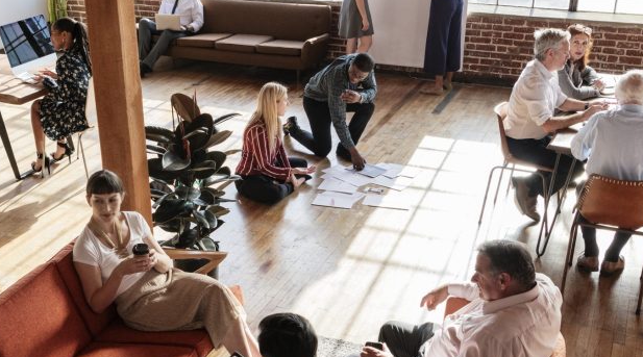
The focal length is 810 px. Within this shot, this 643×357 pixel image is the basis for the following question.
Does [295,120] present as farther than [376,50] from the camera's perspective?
No

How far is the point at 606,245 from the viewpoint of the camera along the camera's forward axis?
576cm

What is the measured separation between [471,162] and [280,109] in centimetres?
195

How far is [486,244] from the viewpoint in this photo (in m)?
3.01

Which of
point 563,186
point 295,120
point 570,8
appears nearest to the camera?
point 563,186

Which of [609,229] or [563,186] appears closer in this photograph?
[609,229]

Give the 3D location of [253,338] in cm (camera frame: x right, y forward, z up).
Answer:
(-34, 406, -81)

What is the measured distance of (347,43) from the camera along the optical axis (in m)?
9.55

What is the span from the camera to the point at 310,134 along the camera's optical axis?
7.49 meters

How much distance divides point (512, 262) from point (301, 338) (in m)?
0.88

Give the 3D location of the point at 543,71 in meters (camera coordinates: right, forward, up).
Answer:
(1.46, 5.44, 0.71)

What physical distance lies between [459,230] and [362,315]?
142 centimetres

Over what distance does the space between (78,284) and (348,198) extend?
120 inches

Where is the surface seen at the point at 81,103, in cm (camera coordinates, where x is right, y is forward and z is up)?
(-202, 678, 63)

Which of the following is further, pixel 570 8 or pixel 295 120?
pixel 570 8

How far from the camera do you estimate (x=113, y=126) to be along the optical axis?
4.22 metres

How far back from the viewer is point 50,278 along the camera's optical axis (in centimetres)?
361

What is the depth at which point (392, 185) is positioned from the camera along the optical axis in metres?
6.70

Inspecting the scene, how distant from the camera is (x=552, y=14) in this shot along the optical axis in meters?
9.23

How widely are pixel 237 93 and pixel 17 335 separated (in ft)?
20.5

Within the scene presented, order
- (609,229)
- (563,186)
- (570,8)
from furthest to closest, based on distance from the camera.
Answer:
(570,8)
(563,186)
(609,229)

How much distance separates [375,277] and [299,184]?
5.56 feet

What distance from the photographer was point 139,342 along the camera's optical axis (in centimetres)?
373
